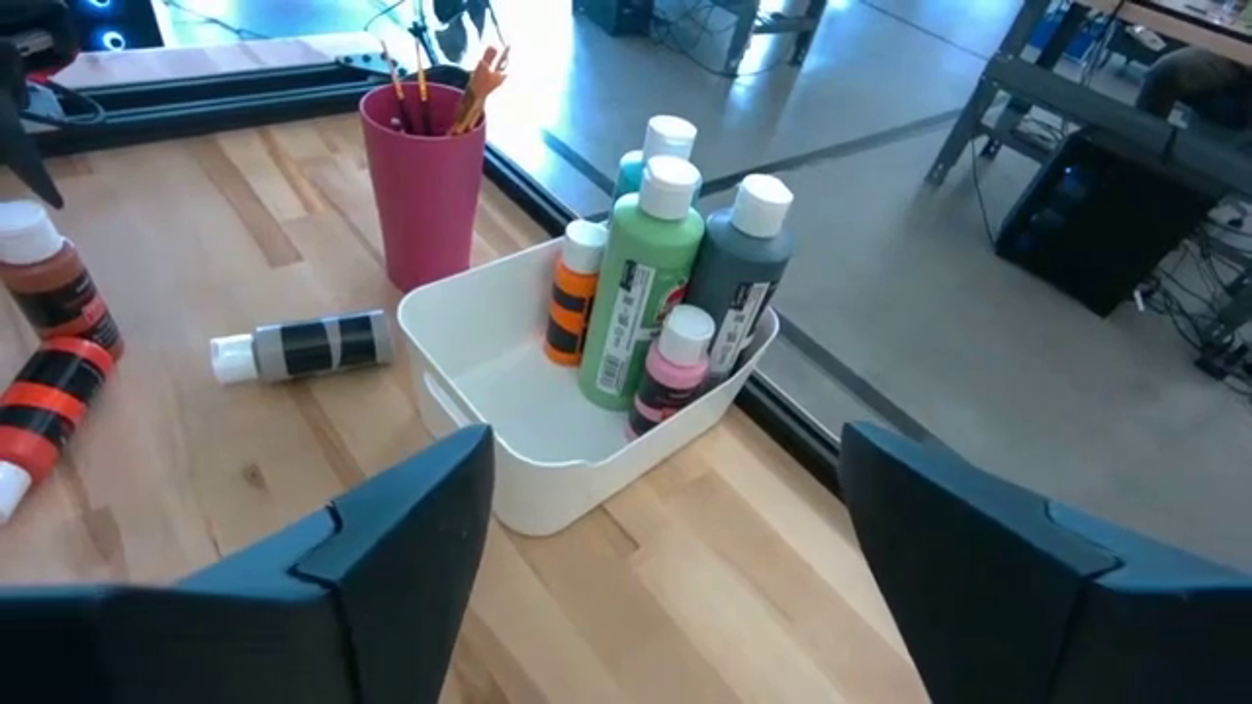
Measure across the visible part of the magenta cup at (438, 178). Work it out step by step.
Real size: about 7.0 cm
Endpoints: (374, 190), (482, 171)
Size in the image = sqrt((482 - 374)^2 + (190 - 171)^2) = 110 px
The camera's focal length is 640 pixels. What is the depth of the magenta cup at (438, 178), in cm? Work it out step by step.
Distance = focal length * real size / size in the image = 640 * 7.0 / 110 = 40.7 cm
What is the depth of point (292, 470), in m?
0.35
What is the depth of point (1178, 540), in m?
1.55
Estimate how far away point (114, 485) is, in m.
0.32
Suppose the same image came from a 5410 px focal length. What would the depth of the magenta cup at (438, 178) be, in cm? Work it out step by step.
Distance = focal length * real size / size in the image = 5410 * 7.0 / 110 = 344.3 cm
